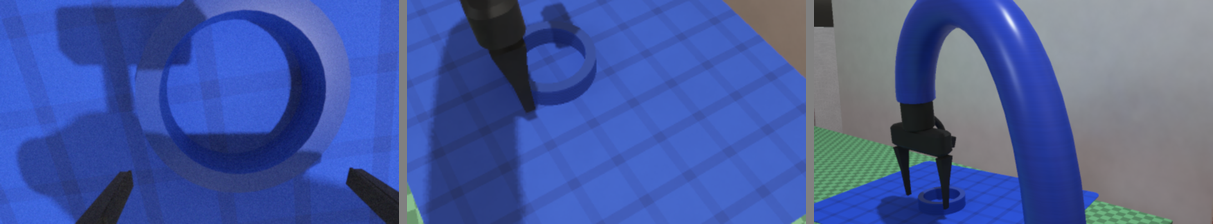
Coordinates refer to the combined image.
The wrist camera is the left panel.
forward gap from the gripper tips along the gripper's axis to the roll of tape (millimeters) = 9
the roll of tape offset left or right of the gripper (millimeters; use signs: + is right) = +33
